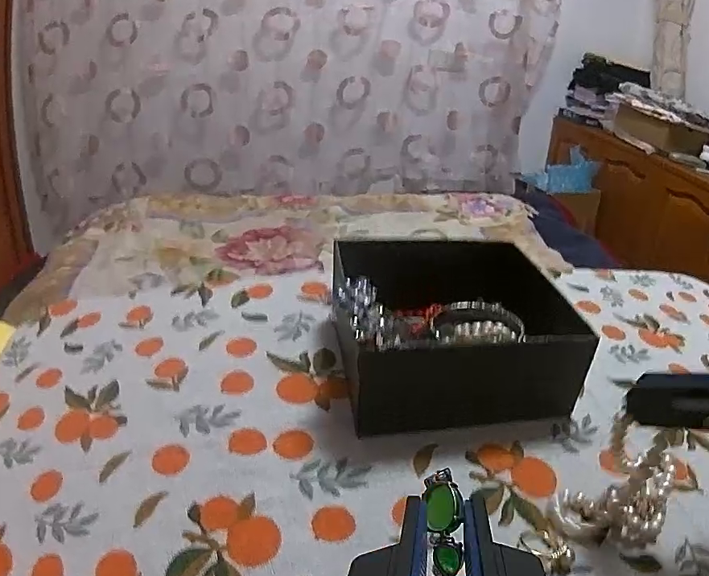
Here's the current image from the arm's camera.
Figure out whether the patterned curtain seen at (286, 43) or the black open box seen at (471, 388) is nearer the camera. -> Going with the black open box.
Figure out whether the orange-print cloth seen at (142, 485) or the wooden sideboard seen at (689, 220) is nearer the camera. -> Going with the orange-print cloth.
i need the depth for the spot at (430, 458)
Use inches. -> Looks like 9.3 in.
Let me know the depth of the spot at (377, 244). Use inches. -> 13.1 in or so.
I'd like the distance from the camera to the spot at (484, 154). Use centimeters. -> Approximately 221.5 cm.
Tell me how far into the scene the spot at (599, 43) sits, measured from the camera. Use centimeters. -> I'd say 201.8 cm.
